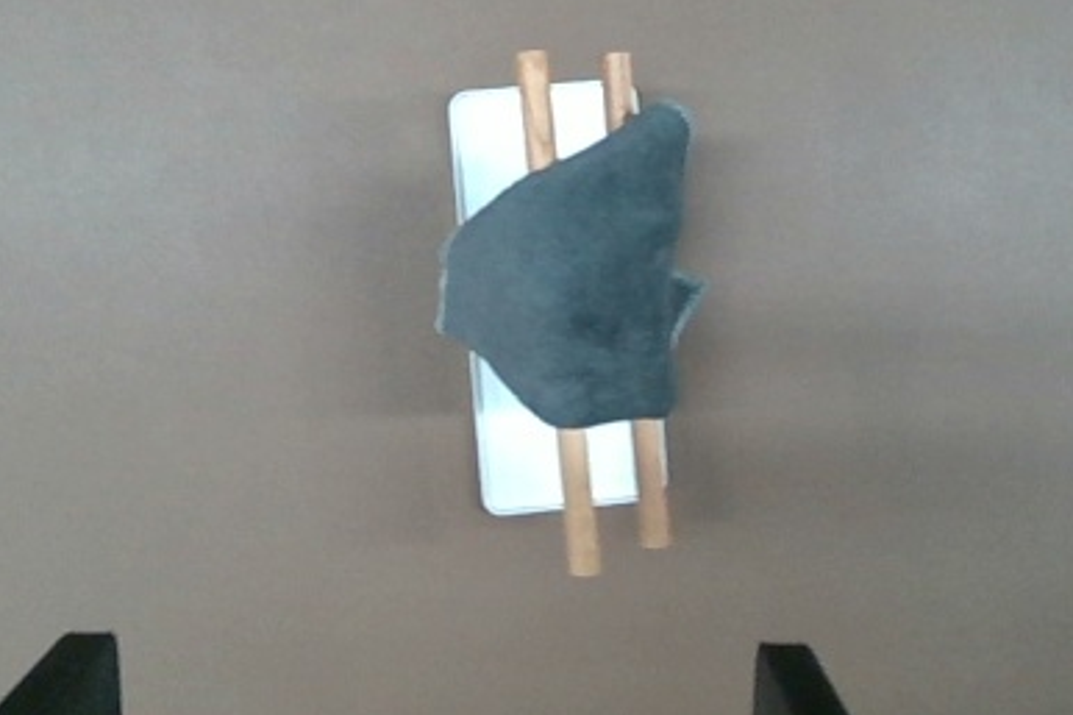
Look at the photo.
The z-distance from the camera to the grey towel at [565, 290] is 48.5 centimeters.
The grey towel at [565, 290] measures 11.3 centimeters across.
